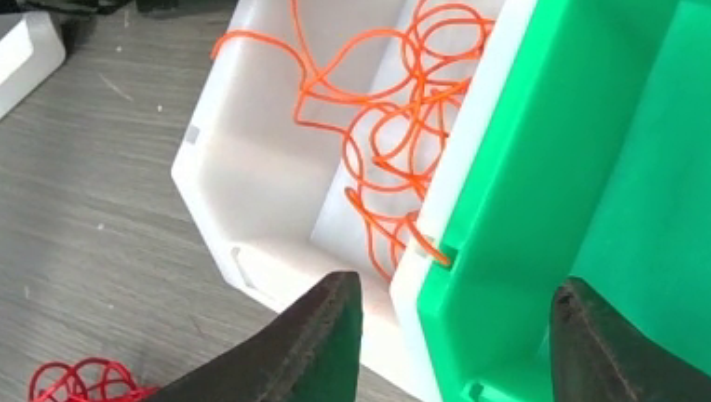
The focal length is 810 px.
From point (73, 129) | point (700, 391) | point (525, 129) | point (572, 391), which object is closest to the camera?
point (700, 391)

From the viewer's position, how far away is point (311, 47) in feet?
1.049

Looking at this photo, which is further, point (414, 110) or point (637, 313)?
point (414, 110)

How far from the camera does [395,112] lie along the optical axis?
13.12 inches

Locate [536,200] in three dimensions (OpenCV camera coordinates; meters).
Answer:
(0.058, 0.000, 0.249)

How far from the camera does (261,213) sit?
332 mm

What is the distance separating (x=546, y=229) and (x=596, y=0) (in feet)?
0.246

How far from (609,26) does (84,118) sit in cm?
33.6

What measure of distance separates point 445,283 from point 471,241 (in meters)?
0.015

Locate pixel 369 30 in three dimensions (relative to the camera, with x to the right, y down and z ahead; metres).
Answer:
(0.007, -0.071, 0.338)

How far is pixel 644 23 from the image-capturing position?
262 millimetres

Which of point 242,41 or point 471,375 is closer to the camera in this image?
point 471,375

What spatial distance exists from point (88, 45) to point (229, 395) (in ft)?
1.460

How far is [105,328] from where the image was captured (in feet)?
1.460

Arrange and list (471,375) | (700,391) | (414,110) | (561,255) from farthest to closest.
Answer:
(414,110) > (561,255) > (471,375) > (700,391)

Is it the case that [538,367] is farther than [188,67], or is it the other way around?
[188,67]

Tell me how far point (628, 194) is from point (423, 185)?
0.085 m

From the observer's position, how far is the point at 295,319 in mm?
121

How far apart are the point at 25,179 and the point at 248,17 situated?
0.885ft

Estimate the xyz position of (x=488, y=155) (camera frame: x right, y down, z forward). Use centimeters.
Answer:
(3.9, -1.3, 23.1)

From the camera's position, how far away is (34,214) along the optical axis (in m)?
0.501

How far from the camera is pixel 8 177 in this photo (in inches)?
20.59

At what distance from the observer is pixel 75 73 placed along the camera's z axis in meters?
0.499
